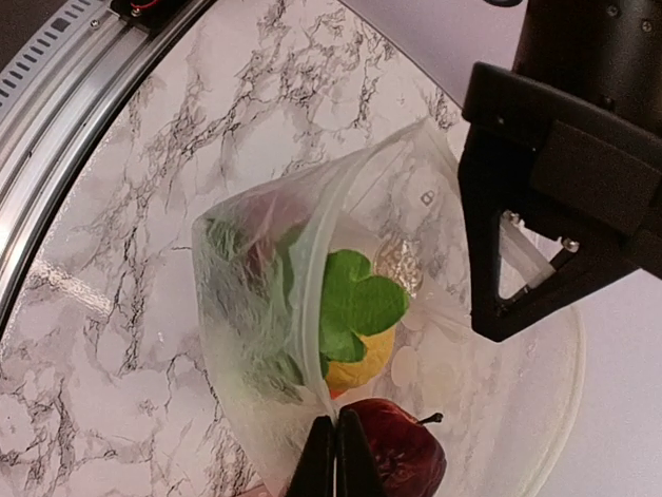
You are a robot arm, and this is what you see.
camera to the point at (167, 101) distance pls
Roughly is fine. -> 0.31 m.
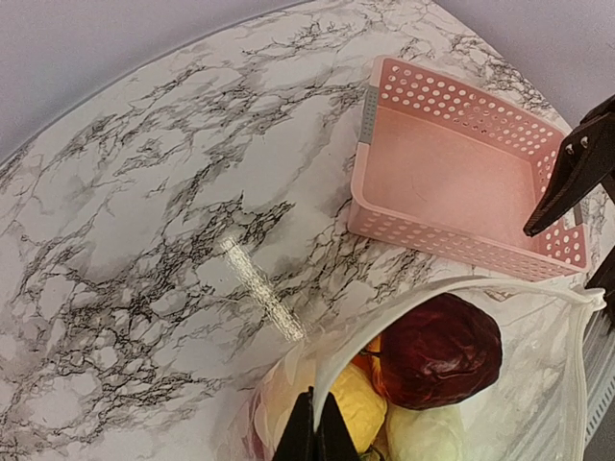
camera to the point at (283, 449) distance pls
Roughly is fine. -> 0.06 m.
